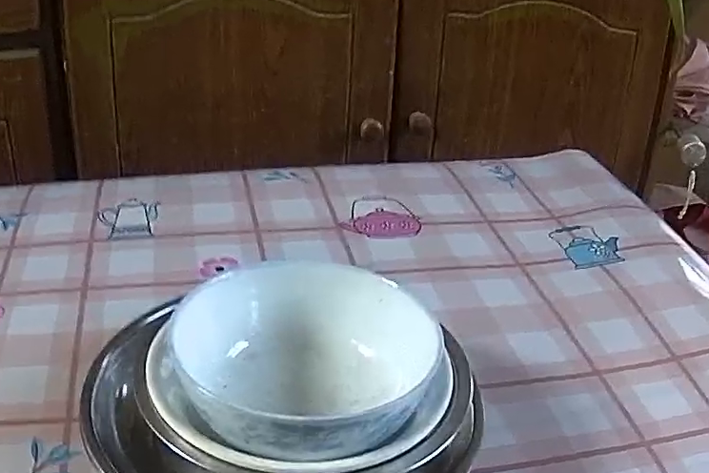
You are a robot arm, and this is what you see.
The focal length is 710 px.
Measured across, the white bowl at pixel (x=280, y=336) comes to twelve centimetres.
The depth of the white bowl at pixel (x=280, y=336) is thirty-seven centimetres.
